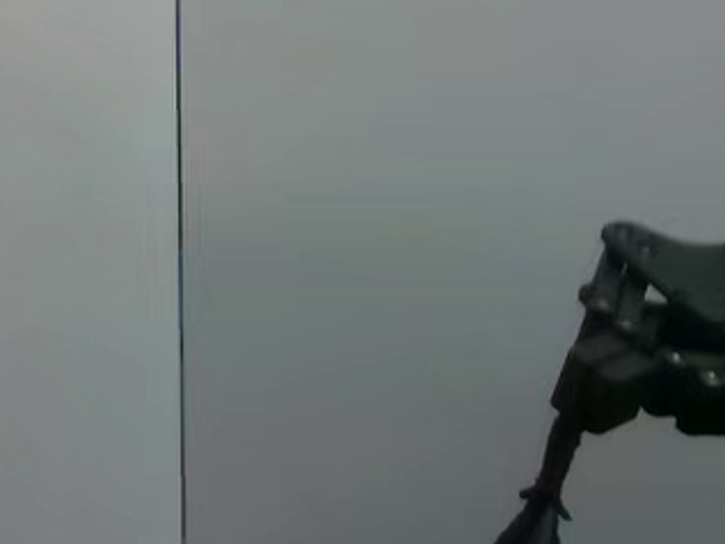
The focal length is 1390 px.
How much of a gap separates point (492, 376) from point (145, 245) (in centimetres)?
24.4

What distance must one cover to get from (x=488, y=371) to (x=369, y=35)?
0.234 m

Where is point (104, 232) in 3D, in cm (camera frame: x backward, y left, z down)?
(-85.0, 15.9, -2.5)

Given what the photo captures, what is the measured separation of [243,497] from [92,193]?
251mm

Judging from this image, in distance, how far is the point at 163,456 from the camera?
934mm

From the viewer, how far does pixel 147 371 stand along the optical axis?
908mm

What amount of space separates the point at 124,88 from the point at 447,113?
208 millimetres

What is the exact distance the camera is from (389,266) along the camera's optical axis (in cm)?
92.7

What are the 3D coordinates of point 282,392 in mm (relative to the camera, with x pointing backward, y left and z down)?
(-945, 54, 82)

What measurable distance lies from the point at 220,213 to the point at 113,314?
119 millimetres

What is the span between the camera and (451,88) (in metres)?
0.909

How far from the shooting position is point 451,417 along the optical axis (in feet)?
3.045

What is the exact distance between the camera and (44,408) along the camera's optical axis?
78.4 cm

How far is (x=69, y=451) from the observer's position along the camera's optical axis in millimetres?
813

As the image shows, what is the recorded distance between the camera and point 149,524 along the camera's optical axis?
0.917 meters

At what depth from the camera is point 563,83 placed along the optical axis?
0.899m

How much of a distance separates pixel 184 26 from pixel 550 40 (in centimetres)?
24.1

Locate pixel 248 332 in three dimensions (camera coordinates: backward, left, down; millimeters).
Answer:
(-945, 78, 41)
